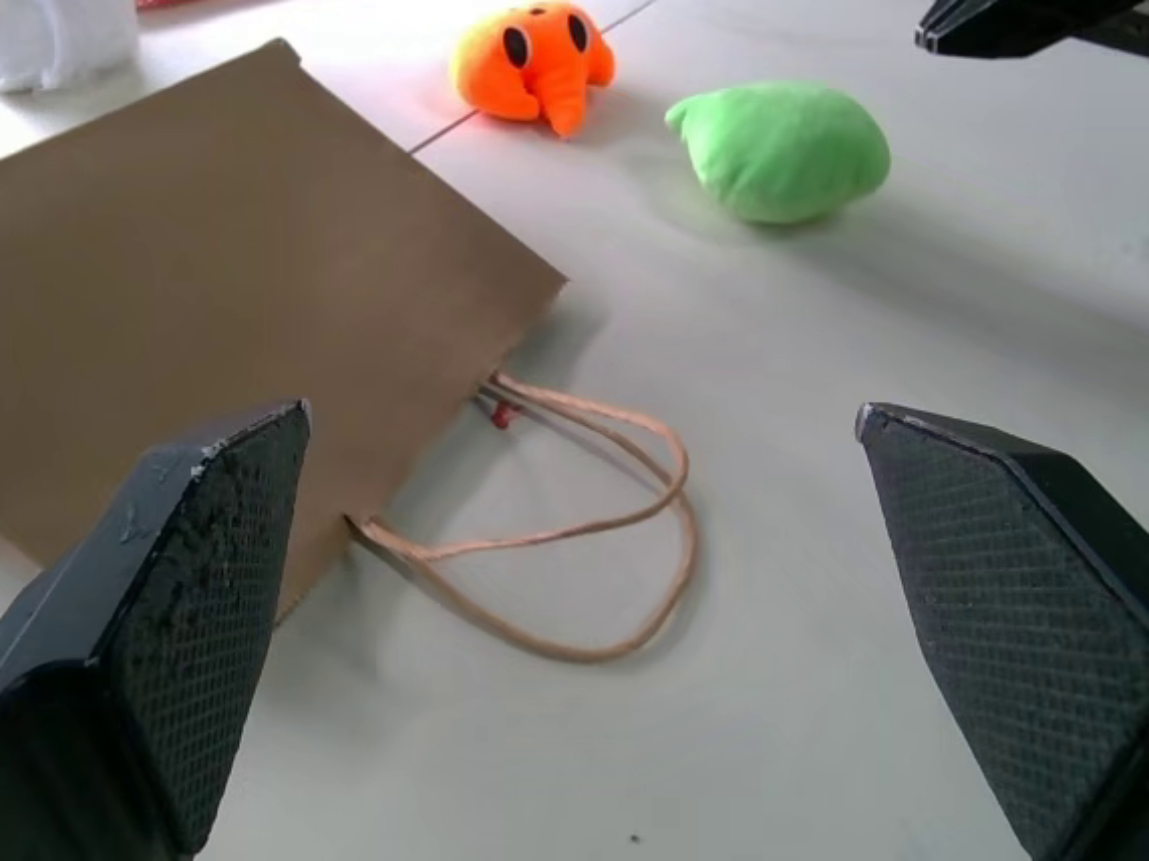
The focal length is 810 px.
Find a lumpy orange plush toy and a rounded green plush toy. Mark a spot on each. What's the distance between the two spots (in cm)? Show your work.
Lumpy orange plush toy: pixel (526, 65), depth ≈ 40.9 cm
Rounded green plush toy: pixel (779, 151), depth ≈ 35.2 cm
Gap across the image ≈ 12.5 cm
Depth gap = 40.9 - 35.2 = 5.7 cm
Distance = √(gap across the image² + depth gap²) = √(12.5² + 5.7²) = 13.7 cm
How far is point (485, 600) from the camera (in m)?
0.231
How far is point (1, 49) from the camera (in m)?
0.377
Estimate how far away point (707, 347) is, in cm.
31.3
